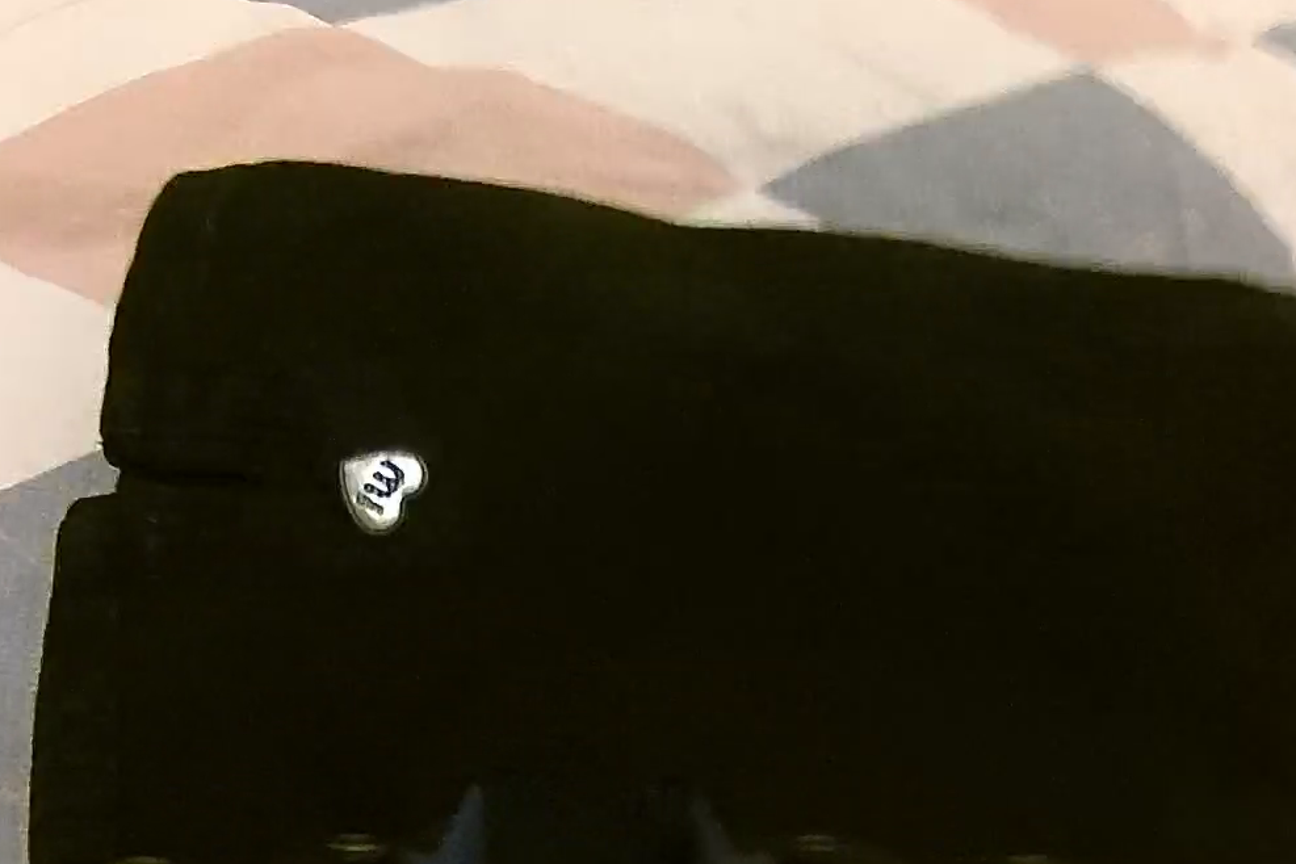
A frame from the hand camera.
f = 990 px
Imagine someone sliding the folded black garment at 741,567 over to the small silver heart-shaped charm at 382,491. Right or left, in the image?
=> Left
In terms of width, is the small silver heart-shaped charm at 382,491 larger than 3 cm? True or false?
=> False
